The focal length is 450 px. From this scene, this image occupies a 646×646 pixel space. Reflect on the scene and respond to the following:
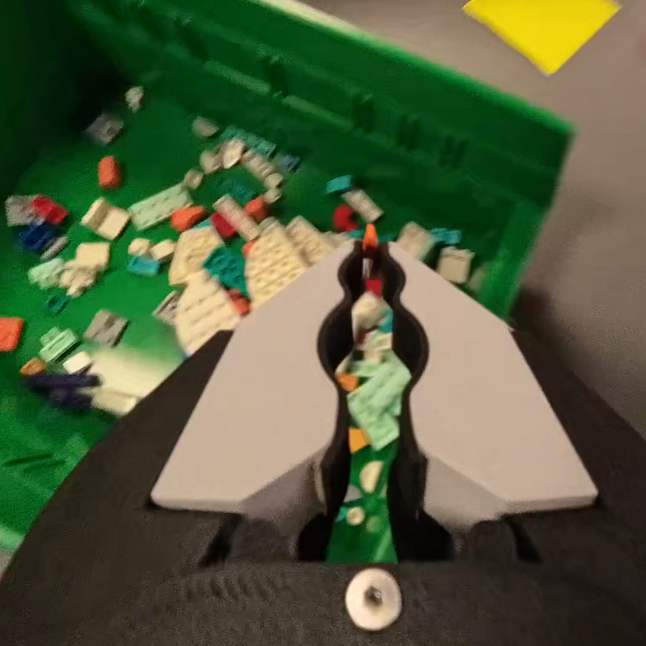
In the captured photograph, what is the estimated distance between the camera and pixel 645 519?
2.31 inches

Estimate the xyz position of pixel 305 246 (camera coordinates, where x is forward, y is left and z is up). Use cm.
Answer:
(24.9, 0.7, 4.4)

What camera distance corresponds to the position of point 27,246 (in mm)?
268

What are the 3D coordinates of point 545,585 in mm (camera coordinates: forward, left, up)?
(51, -26, -30)

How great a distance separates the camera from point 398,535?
22.3 centimetres

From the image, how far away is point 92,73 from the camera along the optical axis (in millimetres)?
285

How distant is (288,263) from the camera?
9.55 inches

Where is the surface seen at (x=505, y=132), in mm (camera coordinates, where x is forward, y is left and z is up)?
(176, -78, 81)

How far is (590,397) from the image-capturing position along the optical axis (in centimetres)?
7.6

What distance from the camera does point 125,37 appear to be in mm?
245

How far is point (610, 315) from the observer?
0.801 ft

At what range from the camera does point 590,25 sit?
0.914ft
